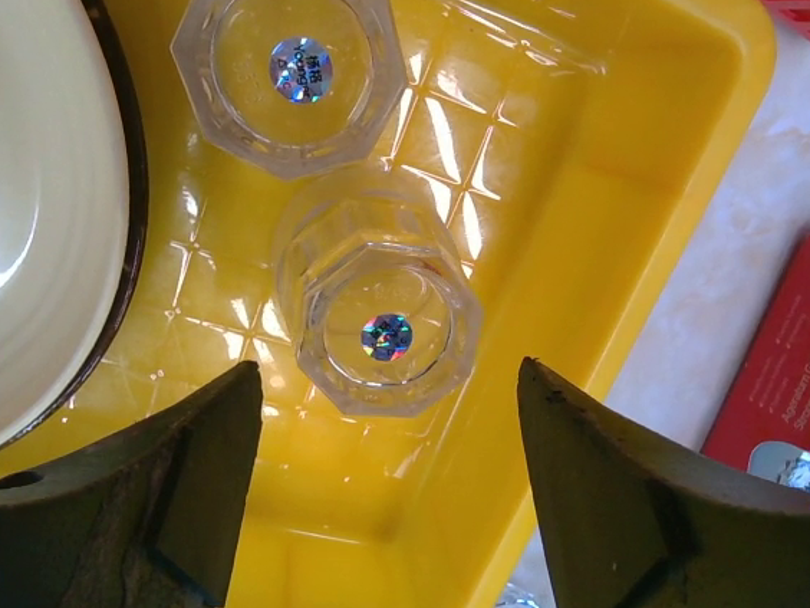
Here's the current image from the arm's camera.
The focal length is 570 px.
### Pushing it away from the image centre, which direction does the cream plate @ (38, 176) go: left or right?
left

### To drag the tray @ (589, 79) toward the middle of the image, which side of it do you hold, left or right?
left

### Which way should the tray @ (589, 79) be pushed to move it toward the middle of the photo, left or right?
left

